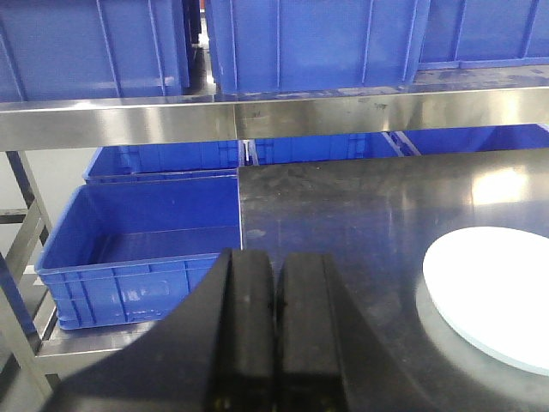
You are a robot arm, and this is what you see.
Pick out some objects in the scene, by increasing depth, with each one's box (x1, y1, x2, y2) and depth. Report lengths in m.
white plate: [423, 227, 549, 376], 0.426 m
blue plastic bin: [0, 0, 192, 101], 0.581 m
blue plastic bin: [206, 0, 430, 93], 0.618 m
metal shelf rack: [0, 51, 549, 397], 0.619 m
blue plastic bin: [420, 0, 549, 70], 0.740 m
metal shelf rack: [0, 151, 51, 397], 0.794 m
blue plastic bin: [37, 177, 240, 330], 1.139 m
blue plastic bin: [254, 133, 399, 165], 1.373 m
blue plastic bin: [83, 141, 238, 184], 1.453 m

